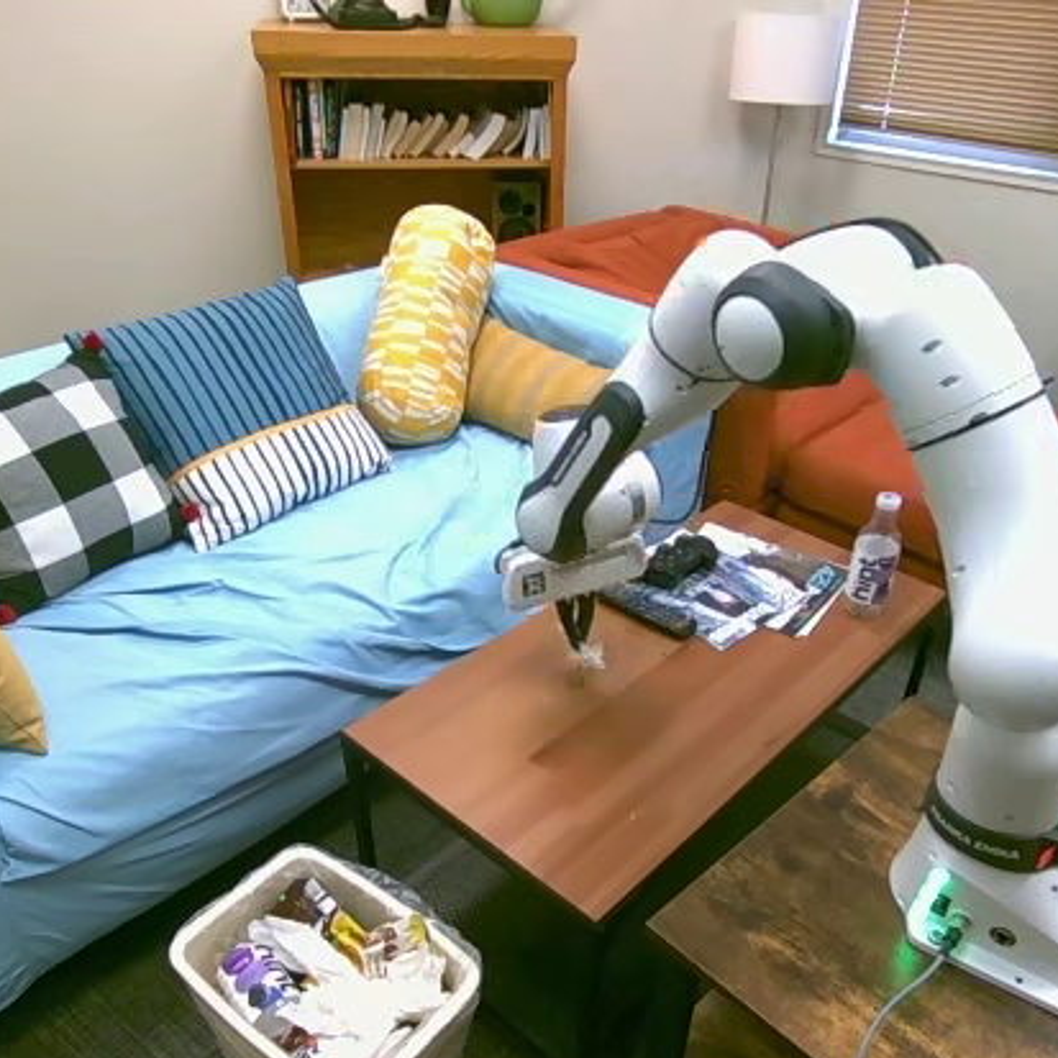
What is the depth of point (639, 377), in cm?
99.9
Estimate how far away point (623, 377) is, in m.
1.012
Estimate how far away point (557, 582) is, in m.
1.324
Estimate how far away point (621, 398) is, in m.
1.003
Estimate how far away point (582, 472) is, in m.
1.066
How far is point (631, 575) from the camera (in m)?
1.362
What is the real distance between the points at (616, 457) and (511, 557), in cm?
30.3
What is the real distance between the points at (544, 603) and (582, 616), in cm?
7.0
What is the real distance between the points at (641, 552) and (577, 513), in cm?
26.6
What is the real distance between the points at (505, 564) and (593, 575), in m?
0.121
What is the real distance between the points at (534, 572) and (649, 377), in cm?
37.6
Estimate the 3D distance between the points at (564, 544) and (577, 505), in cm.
5.4
